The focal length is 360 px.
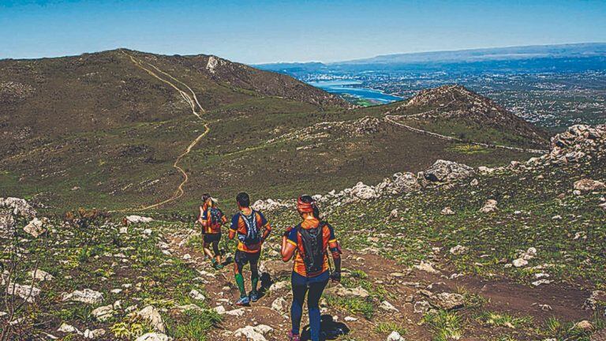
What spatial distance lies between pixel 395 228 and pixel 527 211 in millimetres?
6551

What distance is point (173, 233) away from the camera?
21.6 meters

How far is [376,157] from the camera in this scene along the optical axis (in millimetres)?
60688

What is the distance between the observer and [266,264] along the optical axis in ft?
43.7

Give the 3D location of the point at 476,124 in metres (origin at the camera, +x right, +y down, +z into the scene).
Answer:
(35.25, -9.39, 73.12)

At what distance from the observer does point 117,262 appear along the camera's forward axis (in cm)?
1241

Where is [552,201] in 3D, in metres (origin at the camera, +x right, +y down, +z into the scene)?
(12.89, 1.61, 18.55)

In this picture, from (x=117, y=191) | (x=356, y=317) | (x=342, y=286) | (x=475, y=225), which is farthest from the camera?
(x=117, y=191)

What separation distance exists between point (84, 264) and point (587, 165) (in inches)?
1047

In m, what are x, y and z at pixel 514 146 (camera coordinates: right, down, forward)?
(35.52, -4.05, 60.47)

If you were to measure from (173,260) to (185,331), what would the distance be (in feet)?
23.3

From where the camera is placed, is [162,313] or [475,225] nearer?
[162,313]

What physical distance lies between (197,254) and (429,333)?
10534 mm

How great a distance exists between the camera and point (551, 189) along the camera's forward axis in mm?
20047

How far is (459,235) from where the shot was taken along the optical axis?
56.1 feet

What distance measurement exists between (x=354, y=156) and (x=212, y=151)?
32585 mm

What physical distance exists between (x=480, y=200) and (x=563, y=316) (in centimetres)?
1320

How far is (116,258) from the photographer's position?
42.3ft

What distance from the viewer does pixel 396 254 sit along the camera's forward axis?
15.9 metres

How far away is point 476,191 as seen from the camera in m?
23.4

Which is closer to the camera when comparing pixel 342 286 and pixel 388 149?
pixel 342 286

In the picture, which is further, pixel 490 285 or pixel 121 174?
pixel 121 174

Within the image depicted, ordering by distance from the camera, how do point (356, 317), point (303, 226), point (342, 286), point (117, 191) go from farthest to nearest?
1. point (117, 191)
2. point (342, 286)
3. point (356, 317)
4. point (303, 226)
